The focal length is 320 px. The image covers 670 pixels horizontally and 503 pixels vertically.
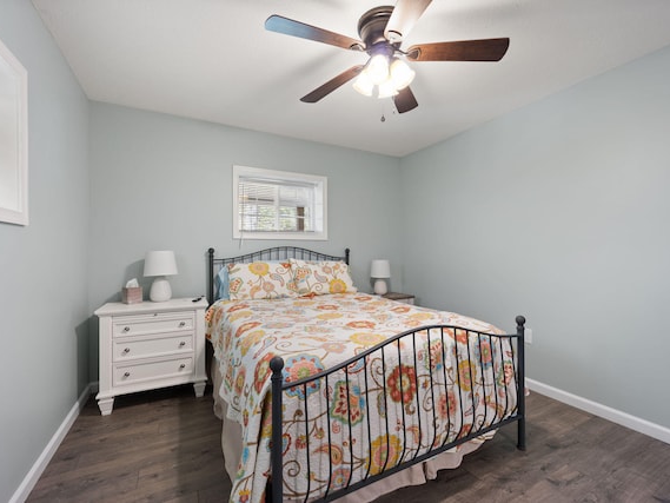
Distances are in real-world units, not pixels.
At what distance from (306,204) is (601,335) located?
307 centimetres

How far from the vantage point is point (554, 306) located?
2.64m

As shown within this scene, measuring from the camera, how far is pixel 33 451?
1.70 m

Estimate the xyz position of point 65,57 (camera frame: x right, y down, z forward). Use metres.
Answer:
(-1.82, -1.32, 2.21)

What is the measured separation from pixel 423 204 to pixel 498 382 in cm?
262

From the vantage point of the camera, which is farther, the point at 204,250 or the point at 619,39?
the point at 204,250

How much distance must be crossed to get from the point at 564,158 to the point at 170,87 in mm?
3256

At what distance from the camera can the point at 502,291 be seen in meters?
3.07

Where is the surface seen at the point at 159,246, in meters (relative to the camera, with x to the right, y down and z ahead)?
(-1.67, -0.04, 3.09)

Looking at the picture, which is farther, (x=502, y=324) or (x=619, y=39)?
(x=502, y=324)

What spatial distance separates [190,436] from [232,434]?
2.07 feet

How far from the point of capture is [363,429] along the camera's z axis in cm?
140

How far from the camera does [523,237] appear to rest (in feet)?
9.44

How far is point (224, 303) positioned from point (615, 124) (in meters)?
3.34

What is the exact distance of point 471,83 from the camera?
249 cm

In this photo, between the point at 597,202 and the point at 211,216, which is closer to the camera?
the point at 597,202

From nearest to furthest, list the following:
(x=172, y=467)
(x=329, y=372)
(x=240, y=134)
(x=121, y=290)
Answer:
(x=329, y=372), (x=172, y=467), (x=121, y=290), (x=240, y=134)

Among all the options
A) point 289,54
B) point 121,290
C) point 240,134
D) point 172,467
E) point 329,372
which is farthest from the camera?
point 240,134

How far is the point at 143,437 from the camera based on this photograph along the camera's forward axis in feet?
6.97

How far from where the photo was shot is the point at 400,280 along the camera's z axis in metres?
4.42

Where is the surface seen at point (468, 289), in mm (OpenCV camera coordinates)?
(1449, 409, 3427)

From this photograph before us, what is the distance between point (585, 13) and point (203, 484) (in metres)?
3.30

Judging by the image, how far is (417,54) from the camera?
5.62ft
